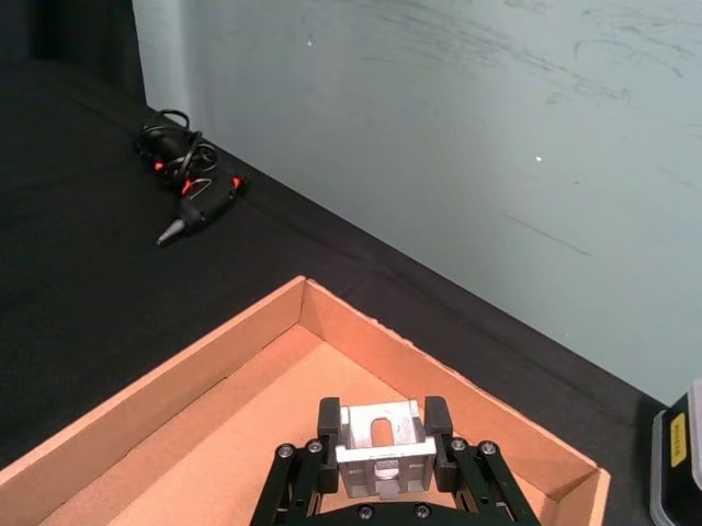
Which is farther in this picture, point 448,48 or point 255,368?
point 448,48

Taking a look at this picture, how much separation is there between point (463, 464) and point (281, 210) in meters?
0.314

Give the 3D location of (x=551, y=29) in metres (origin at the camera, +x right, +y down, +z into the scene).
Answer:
(0.229, -0.268, 0.487)

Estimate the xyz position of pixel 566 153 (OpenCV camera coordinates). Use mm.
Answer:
(267, -136, 529)

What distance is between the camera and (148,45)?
0.830 meters

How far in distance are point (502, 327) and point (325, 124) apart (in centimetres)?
52.3

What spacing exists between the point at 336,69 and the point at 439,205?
10.72 inches

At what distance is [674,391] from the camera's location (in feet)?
1.872

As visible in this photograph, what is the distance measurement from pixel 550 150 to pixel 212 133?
2.313 feet

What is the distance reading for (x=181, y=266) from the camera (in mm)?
324

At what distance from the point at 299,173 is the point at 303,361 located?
608 millimetres

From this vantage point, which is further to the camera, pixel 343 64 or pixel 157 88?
pixel 157 88

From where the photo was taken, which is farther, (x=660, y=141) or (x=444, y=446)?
(x=660, y=141)

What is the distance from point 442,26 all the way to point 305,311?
1.505 feet

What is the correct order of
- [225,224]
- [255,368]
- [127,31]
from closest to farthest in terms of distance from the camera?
[255,368] < [225,224] < [127,31]

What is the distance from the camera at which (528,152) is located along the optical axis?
55.8 cm

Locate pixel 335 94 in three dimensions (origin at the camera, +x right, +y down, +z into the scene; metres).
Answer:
(-0.025, -0.278, 0.706)

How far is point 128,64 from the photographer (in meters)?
0.773

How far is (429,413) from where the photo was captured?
14.9 cm

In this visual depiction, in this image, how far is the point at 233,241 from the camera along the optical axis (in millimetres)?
359

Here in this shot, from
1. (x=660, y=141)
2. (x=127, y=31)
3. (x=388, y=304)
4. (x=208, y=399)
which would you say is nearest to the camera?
(x=208, y=399)

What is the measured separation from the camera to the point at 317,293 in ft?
0.907

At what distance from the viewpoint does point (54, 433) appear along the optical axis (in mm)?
213
